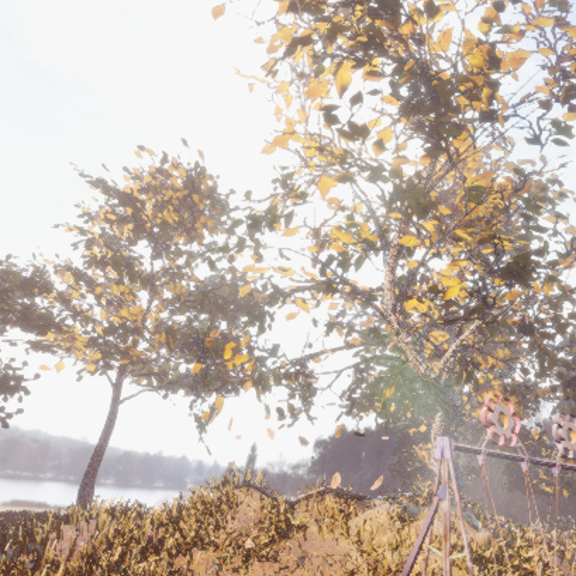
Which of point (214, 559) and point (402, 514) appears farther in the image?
point (402, 514)

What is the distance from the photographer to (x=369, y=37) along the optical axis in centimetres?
1655

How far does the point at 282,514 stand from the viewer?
21326 millimetres

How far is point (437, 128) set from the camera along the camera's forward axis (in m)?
18.6

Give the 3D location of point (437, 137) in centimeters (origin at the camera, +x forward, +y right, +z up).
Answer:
(2053, 711, 717)

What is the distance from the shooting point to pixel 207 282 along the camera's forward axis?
5080cm

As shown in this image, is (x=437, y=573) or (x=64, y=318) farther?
(x=64, y=318)

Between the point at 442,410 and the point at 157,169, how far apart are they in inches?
1248

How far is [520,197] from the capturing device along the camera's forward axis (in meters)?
21.1

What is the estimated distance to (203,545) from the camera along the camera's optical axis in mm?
20581

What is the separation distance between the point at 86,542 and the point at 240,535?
6.38 m

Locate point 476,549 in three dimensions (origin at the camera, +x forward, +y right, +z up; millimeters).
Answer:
(17246, 7372, -10111)

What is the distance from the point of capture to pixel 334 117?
18.9 meters

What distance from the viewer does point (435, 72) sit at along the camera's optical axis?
52.5 feet

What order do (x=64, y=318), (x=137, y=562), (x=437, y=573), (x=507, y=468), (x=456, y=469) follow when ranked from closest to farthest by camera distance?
(x=437, y=573) < (x=137, y=562) < (x=456, y=469) < (x=64, y=318) < (x=507, y=468)

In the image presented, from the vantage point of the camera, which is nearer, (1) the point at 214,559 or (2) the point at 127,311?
(1) the point at 214,559

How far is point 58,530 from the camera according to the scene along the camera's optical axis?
20726 millimetres

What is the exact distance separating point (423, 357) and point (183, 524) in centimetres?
1438

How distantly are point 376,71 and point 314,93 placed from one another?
2.73 meters

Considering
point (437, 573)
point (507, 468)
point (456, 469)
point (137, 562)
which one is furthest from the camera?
point (507, 468)

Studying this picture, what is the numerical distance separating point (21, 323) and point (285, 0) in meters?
28.1

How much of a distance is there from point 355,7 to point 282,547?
22.8m

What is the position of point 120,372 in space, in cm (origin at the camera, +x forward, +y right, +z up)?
(4173, -1463, -736)
